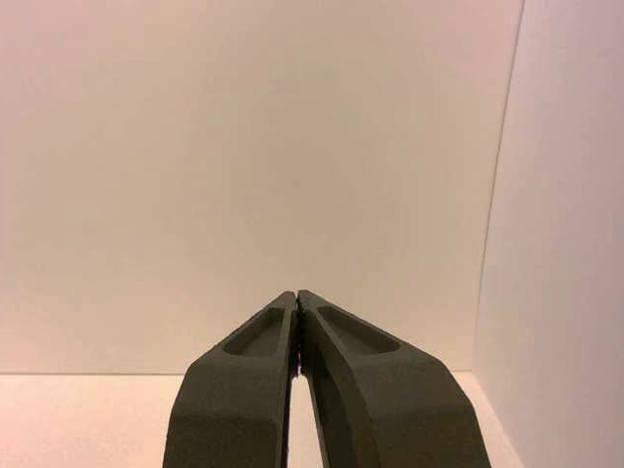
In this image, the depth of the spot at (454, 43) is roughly 47.1 cm.
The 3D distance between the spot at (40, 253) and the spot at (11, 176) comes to 10.5 cm.
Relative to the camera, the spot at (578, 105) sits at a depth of 40.4 cm.
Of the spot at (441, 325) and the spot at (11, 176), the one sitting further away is the spot at (441, 325).
